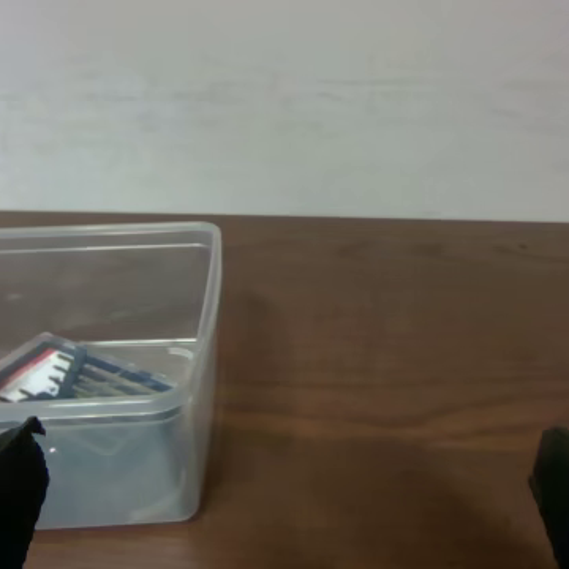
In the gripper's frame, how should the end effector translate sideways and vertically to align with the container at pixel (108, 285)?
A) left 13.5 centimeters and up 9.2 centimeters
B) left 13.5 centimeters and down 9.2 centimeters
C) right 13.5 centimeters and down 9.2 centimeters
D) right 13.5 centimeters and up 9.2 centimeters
B
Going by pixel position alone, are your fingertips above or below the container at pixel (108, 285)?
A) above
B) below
B
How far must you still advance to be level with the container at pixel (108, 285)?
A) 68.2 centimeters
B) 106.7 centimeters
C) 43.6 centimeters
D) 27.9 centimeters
D
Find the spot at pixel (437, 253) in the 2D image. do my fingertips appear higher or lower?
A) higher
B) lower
B
